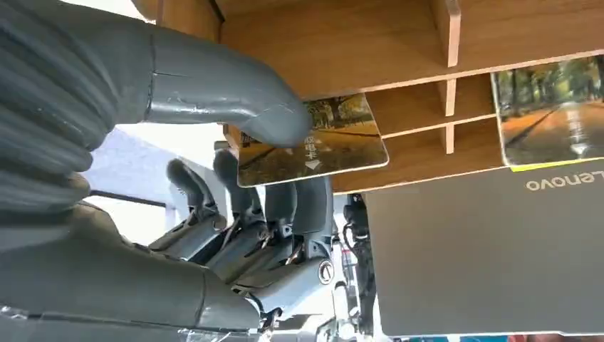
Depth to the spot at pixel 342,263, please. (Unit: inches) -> Approx. 79.1 in.
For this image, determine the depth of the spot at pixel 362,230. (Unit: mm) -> Approx. 2046 mm.
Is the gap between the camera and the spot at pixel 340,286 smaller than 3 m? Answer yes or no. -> Yes.
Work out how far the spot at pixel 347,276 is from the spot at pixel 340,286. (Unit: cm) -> Approx. 8.3 cm.
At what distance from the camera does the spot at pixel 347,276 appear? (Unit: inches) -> Approx. 77.1 in.
